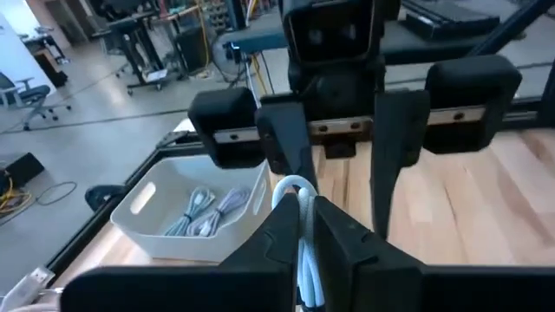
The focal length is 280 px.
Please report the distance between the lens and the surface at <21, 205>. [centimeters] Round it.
approximately 222 centimeters
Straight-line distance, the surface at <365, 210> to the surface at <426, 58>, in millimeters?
approximately 466 millimeters
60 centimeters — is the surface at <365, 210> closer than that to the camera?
yes
